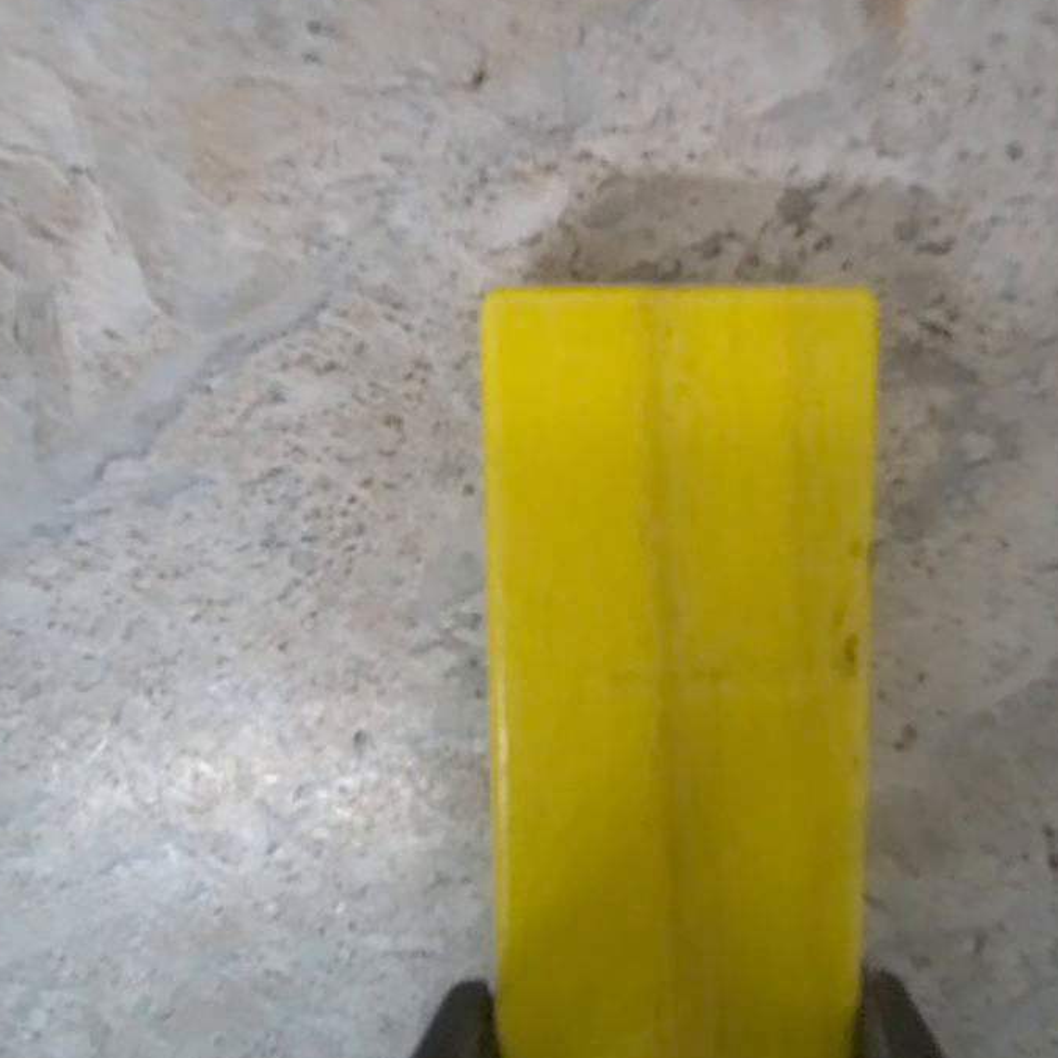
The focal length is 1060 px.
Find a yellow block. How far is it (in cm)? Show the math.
Location: (729, 669)
Edges: (495, 798), (864, 798)
Span in pixels = 864 - 495 = 369 px
Actual span ~ 2.8 cm
Distance = focal length * actual span / span in pixels = 1060 * 2.8 / 369 = 8.0 cm
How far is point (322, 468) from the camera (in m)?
0.098
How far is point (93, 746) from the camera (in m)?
0.104
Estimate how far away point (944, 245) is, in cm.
9.4
